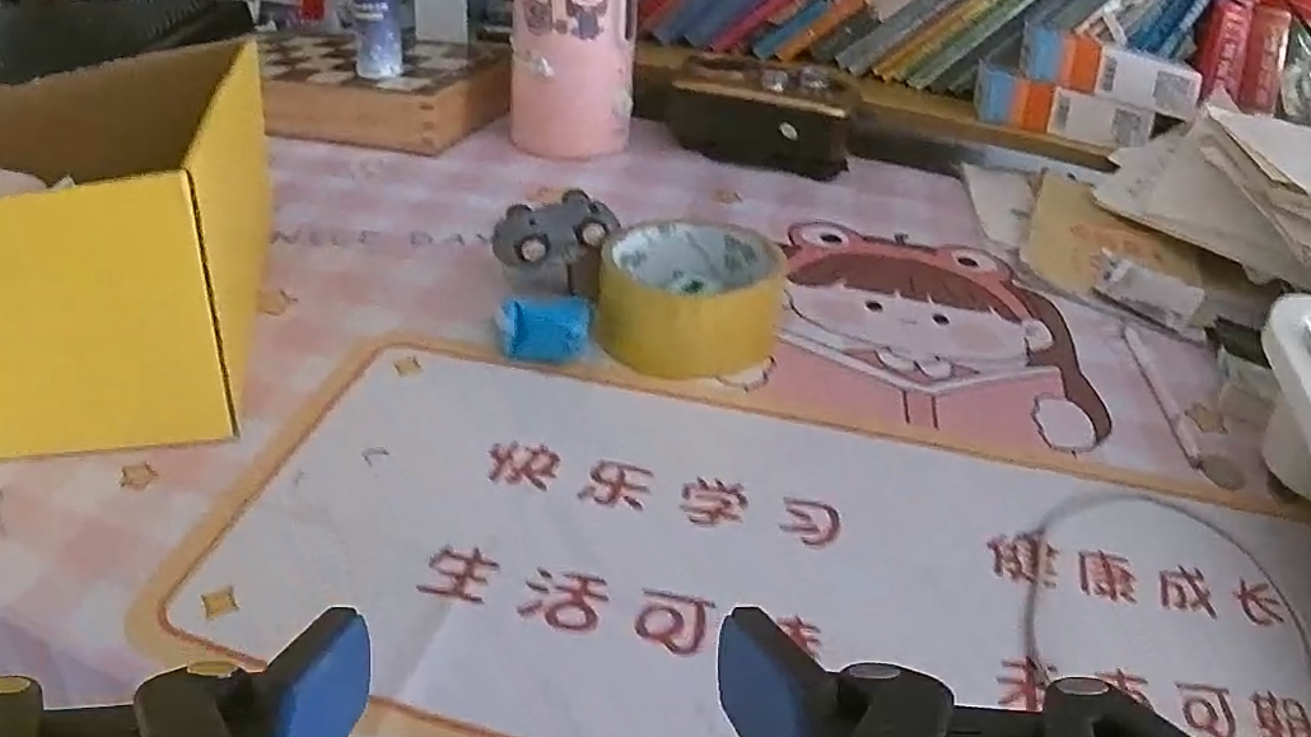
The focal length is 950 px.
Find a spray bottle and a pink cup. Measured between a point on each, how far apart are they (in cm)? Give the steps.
Spray bottle: at (377, 4), depth: about 62.5 cm
Pink cup: at (574, 36), depth: about 60.1 cm
Gap in the image plane: about 14.3 cm
Depth gap = 62.5 - 60.1 = 2.4 cm
Total distance = sqrt(gap in the image plane^2 + depth gap^2) = sqrt(14.3^2 + 2.4^2) = 14.5 cm
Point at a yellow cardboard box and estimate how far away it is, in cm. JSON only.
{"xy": [1, 332], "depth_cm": 32.9}
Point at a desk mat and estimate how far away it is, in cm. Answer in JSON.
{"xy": [829, 574], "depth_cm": 32.5}
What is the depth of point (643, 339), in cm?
42.0
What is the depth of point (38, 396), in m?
0.349
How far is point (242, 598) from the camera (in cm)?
31.0
